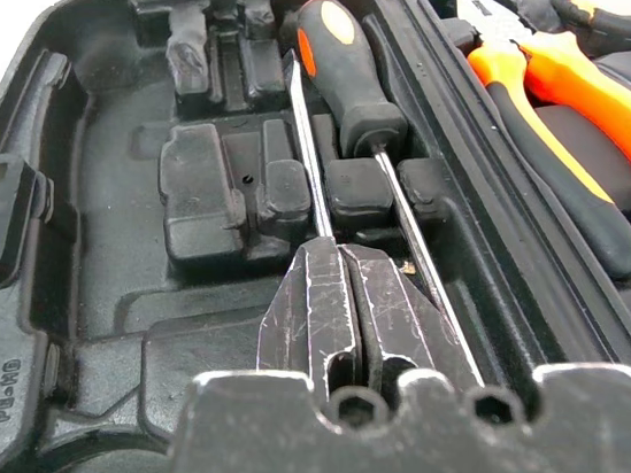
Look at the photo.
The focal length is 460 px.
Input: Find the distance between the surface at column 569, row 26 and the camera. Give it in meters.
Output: 0.184 m
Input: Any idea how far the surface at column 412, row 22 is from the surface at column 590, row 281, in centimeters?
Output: 11.9 cm
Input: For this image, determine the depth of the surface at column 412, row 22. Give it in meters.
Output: 0.176 m
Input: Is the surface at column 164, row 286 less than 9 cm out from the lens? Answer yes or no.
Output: No
